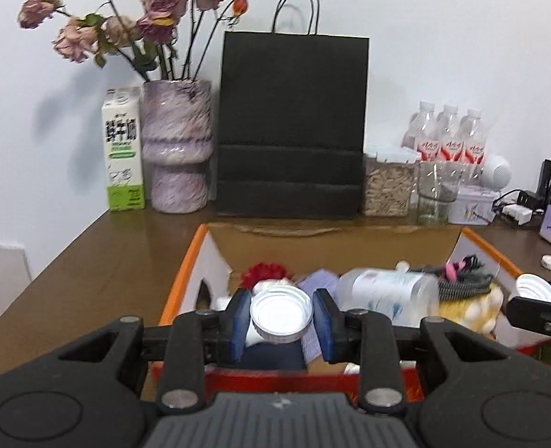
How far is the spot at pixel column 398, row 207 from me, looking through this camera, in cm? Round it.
About 65 centimeters
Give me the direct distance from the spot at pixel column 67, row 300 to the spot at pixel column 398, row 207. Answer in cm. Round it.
About 58 centimeters
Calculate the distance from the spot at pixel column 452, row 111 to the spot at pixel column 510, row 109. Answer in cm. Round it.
About 19 centimeters
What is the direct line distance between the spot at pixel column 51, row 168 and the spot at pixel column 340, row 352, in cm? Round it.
About 85 centimeters
